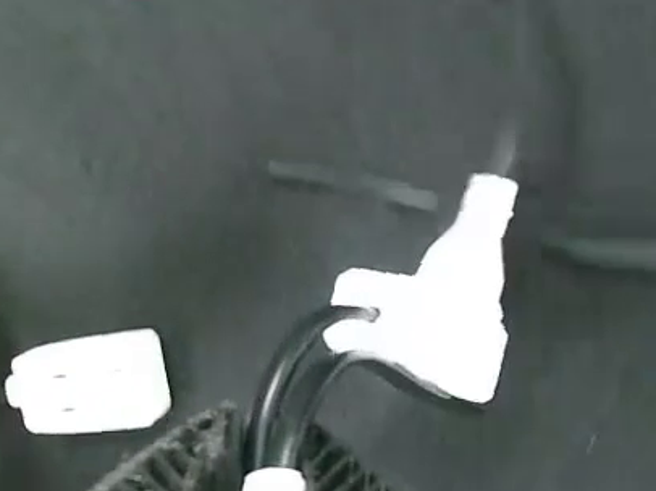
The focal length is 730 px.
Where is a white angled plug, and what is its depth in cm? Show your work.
Position in the image: (99, 381)
Opposite edges: (8, 396), (164, 375)
Apparent size = √((164 - 8)² + (396 - 375)²) = 157 px
Real size ≈ 5.5 cm
Depth = focal length · real size / apparent size = 730 · 5.5 / 157 = 25.6 cm
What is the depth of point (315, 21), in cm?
23.1
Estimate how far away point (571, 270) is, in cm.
23.8
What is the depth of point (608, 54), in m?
0.22
